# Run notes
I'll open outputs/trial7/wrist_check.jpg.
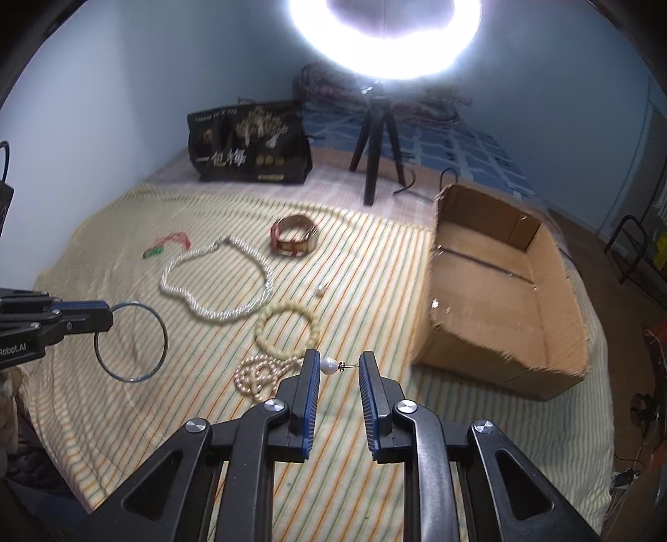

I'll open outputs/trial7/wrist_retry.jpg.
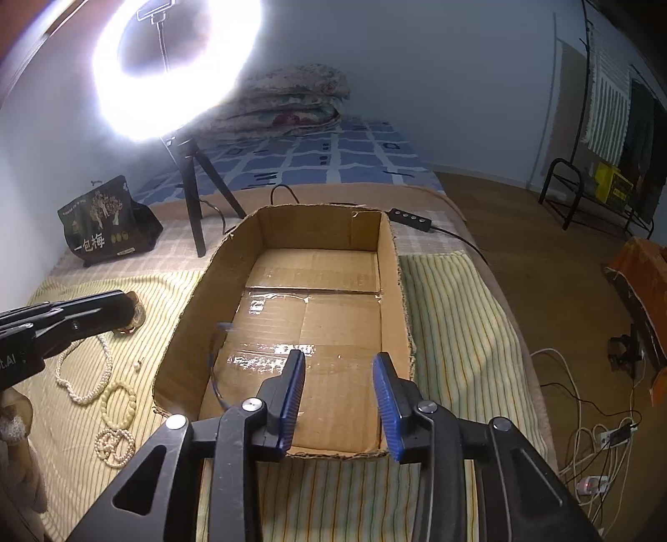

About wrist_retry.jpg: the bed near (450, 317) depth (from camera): 0.252m
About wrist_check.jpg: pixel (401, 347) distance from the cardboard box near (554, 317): 0.192m
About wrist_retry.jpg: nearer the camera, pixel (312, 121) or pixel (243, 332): Pixel (243, 332)
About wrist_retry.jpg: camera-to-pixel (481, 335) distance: 0.232m
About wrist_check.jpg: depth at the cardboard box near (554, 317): 0.211m
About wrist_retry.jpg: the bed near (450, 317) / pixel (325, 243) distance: 0.180m
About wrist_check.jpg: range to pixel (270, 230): 0.299m
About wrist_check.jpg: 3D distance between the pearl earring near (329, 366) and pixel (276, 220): 0.257m
